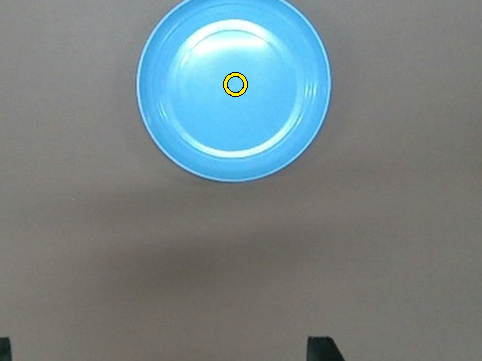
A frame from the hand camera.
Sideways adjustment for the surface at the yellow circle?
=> Right 5.5 centimeters
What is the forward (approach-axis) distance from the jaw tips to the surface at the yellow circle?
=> 37.5 centimeters
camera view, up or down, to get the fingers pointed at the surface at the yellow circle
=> Up
